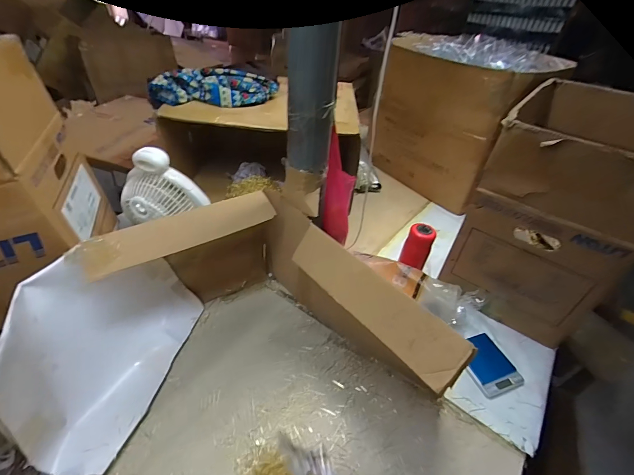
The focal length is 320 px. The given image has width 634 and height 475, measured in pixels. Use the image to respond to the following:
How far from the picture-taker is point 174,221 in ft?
2.081

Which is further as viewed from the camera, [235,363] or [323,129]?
[235,363]

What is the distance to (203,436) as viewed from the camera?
58.7 cm

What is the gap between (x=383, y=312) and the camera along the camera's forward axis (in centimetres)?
54.3

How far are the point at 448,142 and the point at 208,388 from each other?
1.092 meters

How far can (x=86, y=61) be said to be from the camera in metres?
2.218

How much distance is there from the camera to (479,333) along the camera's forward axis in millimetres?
827

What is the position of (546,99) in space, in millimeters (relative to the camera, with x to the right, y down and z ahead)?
(771, -465, 1081)

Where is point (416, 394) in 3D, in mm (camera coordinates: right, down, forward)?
(210, 331, 677)

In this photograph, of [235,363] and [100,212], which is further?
[100,212]

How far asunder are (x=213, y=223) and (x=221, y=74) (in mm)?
655

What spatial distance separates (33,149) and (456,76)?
3.823 ft

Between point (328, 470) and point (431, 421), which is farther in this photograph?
point (431, 421)

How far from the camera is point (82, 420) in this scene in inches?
22.64

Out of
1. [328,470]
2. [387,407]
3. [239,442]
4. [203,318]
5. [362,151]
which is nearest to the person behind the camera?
[328,470]

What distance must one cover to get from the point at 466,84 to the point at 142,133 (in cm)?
127.6

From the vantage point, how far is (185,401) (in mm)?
628

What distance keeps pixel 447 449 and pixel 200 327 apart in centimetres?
57.0

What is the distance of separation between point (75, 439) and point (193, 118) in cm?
84.1

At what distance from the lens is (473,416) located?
643 mm

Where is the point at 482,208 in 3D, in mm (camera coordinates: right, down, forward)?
(380, -68, 737)

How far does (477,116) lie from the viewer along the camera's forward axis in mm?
1062

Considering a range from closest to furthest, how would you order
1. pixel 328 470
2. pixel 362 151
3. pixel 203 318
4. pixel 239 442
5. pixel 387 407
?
pixel 328 470, pixel 239 442, pixel 387 407, pixel 203 318, pixel 362 151
